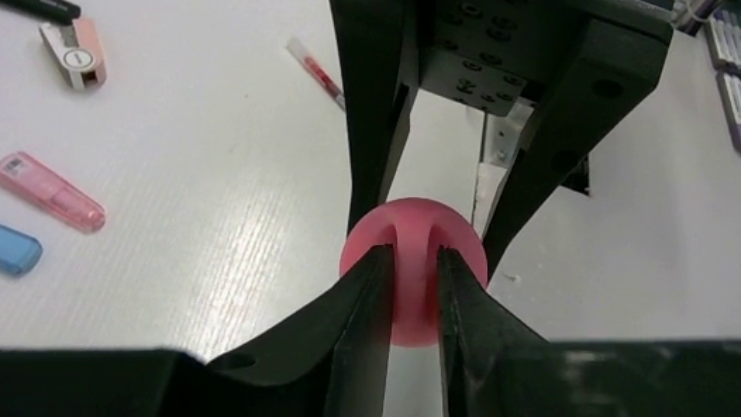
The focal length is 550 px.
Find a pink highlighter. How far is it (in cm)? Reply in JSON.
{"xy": [19, 171], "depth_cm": 41.1}
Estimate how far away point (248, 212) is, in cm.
46.7
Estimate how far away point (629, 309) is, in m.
0.543
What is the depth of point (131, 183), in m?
0.447
